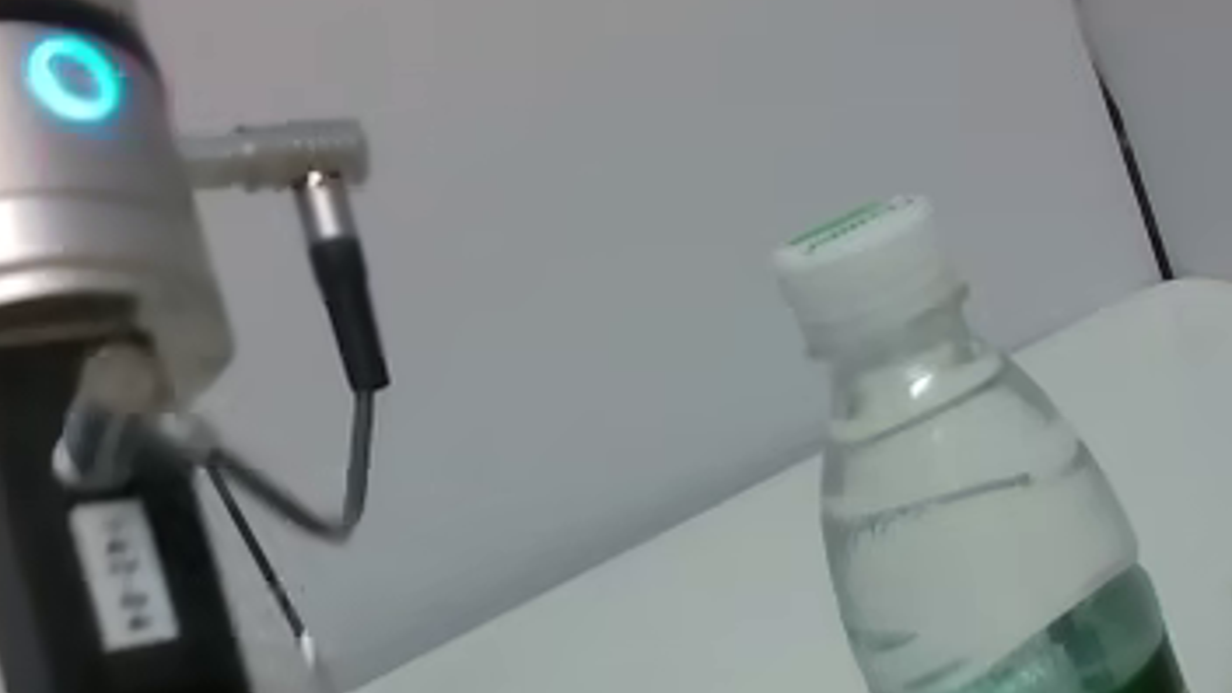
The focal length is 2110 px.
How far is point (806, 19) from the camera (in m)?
0.86
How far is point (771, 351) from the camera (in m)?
0.90
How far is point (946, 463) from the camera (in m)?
0.39
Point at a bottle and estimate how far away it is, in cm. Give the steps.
Position in the image: (999, 603)
Opposite edges: (872, 689), (1149, 579)
Apparent size = sqrt((1149 - 872)^2 + (689 - 579)^2) = 298 px
True size: about 5.7 cm
Depth = focal length * true size / apparent size = 2110 * 5.7 / 298 = 40.4 cm
